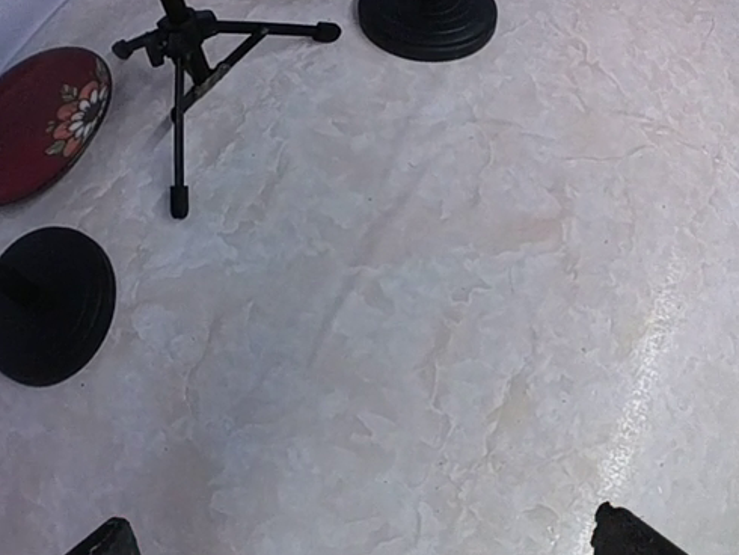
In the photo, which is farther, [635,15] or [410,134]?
[635,15]

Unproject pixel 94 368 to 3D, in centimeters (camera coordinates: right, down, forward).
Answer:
(-17.1, 5.6, 29.8)

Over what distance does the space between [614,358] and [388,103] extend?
8.97 inches

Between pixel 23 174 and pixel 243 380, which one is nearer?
pixel 243 380

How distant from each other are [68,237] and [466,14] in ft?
1.104

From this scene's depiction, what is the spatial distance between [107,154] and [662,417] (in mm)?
417

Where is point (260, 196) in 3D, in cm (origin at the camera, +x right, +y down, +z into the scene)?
(-7.1, -5.2, 33.9)

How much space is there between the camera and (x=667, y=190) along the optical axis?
0.335 meters

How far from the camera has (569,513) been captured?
262 millimetres

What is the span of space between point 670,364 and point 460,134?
20.4cm

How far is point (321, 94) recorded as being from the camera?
37.0cm

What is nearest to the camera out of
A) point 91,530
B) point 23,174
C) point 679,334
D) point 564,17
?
point 91,530

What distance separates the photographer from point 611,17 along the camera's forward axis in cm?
40.2

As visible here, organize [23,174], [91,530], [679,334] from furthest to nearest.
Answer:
[23,174] → [679,334] → [91,530]

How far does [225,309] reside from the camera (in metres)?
0.311

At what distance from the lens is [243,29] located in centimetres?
33.8

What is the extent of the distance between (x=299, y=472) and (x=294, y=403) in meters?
0.039

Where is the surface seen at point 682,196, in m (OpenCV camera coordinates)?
(0.223, -0.058, 0.333)

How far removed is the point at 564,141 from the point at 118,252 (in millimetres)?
315

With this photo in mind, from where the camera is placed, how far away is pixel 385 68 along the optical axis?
1.239 feet

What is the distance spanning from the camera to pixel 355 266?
0.319 metres

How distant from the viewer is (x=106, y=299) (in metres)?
0.308
